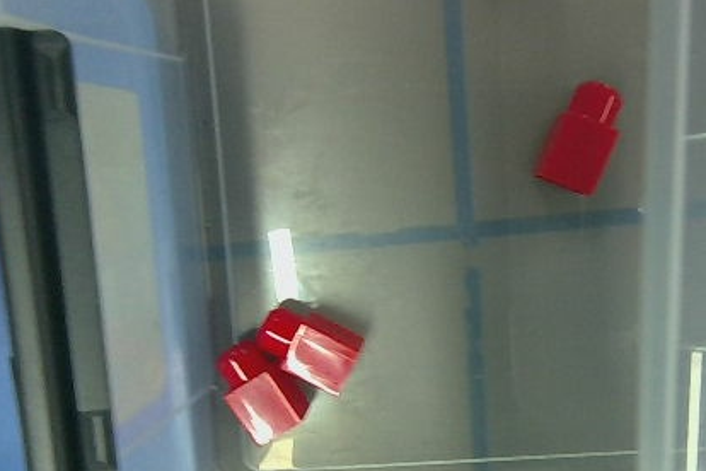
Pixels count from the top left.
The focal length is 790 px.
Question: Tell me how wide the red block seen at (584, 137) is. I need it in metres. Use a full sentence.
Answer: The red block seen at (584, 137) has a width of 0.032 m.

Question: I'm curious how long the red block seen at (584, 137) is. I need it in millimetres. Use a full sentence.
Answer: At its longest, the red block seen at (584, 137) measures roughly 58 mm.

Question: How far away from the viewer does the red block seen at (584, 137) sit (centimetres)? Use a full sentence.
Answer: The z-distance from the camera to the red block seen at (584, 137) is 42.3 cm.

